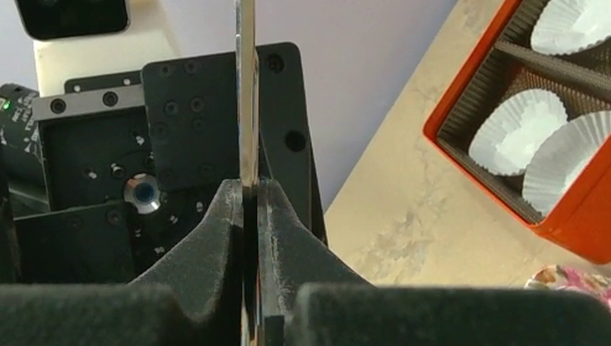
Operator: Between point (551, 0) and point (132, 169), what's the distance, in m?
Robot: Around 0.425 m.
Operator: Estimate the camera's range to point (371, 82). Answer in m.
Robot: 0.771 m or so.
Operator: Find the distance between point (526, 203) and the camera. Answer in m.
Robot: Point (526, 203) sits about 0.406 m away.
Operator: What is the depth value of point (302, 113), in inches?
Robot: The camera is 7.6 in from point (302, 113).
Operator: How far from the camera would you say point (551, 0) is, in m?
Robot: That's 0.485 m.
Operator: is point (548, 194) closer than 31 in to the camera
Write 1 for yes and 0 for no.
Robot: 1
